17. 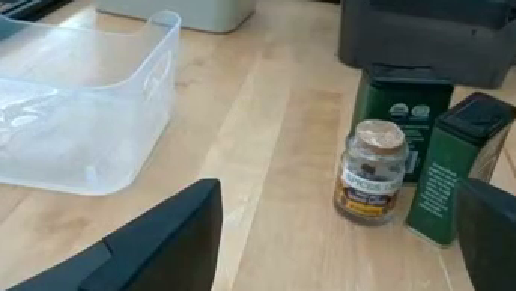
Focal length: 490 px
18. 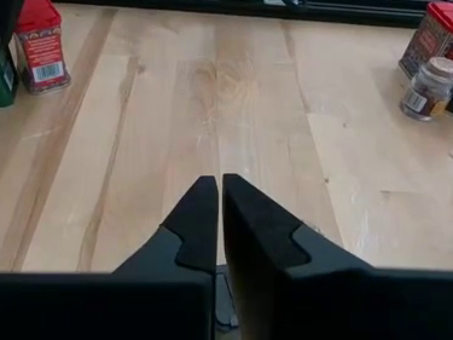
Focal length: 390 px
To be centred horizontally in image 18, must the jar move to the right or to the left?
Left
